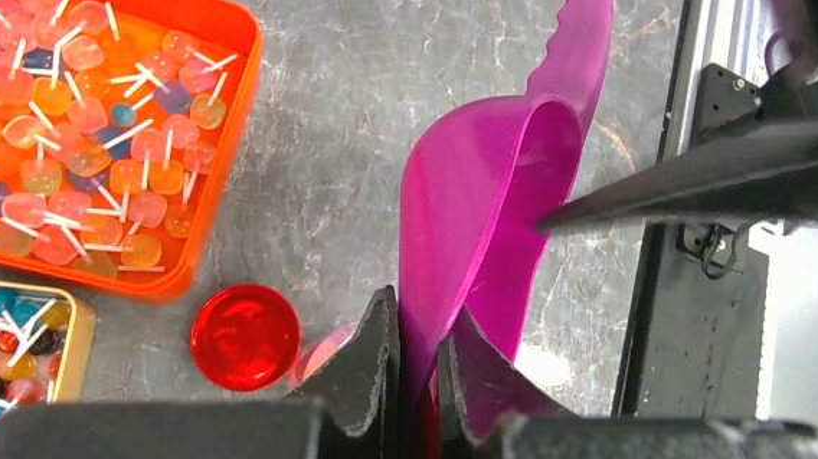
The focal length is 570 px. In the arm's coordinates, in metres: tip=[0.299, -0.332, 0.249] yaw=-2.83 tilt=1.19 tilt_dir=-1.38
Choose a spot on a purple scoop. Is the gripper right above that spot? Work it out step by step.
Purple scoop: pixel (496, 164)
Going straight down, the gripper lands at: (422, 301)
Gap right in the picture: about 0.010 m
Gap up in the picture: about 0.028 m
Picture right, in the arm's axes = (cos(yaw), sin(yaw)) = (cos(-2.83), sin(-2.83)) = (-0.952, -0.307)
Picture up, in the arm's axes = (-sin(yaw), cos(yaw)) = (0.307, -0.952)
Move = gap right * picture right + gap up * picture up = 0.010 * (-0.952, -0.307) + 0.028 * (0.307, -0.952) = (-0.001, -0.030) m
Goal = tip + move = (0.299, -0.332) + (-0.001, -0.030) = (0.298, -0.362) m
Distance to move = sqrt((-0.001)^2 + (-0.030)^2) = 0.030 m
Lined up (within 0.02 m)? 0.030 >= 0.02, so no
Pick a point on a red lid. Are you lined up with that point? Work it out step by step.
Red lid: pixel (245, 335)
Going straight down, the gripper lands at: (422, 301)
Gap right in the picture: about -0.049 m
Gap up in the picture: about 0.014 m (measured in the arm's xy plane; from this camera angle, the point appears below the landing spot)
Picture right, in the arm's axes = (cos(yaw), sin(yaw)) = (cos(-2.83), sin(-2.83)) = (-0.952, -0.307)
Picture up, in the arm's axes = (-sin(yaw), cos(yaw)) = (0.307, -0.952)
Move = gap right * picture right + gap up * picture up = -0.049 * (-0.952, -0.307) + 0.014 * (0.307, -0.952) = (0.051, 0.002) m
Goal = tip + move = (0.299, -0.332) + (0.051, 0.002) = (0.350, -0.330) m
Distance to move = sqrt(0.051^2 + 0.002^2) = 0.051 m
Lined up (within 0.02 m)? 0.051 >= 0.02, so no
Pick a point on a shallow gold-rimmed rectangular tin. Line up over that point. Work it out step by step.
Shallow gold-rimmed rectangular tin: pixel (79, 335)
Going straight down, the gripper lands at: (422, 301)
Gap right in the picture: about -0.133 m
Gap up in the picture: about 0.008 m (measured in the arm's xy plane; from this camera angle, the point appears below the landing spot)
Picture right, in the arm's axes = (cos(yaw), sin(yaw)) = (cos(-2.83), sin(-2.83)) = (-0.952, -0.307)
Picture up, in the arm's axes = (-sin(yaw), cos(yaw)) = (0.307, -0.952)
Move = gap right * picture right + gap up * picture up = -0.133 * (-0.952, -0.307) + 0.008 * (0.307, -0.952) = (0.129, 0.033) m
Goal = tip + move = (0.299, -0.332) + (0.129, 0.033) = (0.428, -0.299) m
Distance to move = sqrt(0.129^2 + 0.033^2) = 0.133 m
Lined up to begin with (within 0.02 m)? 0.133 >= 0.02, so no
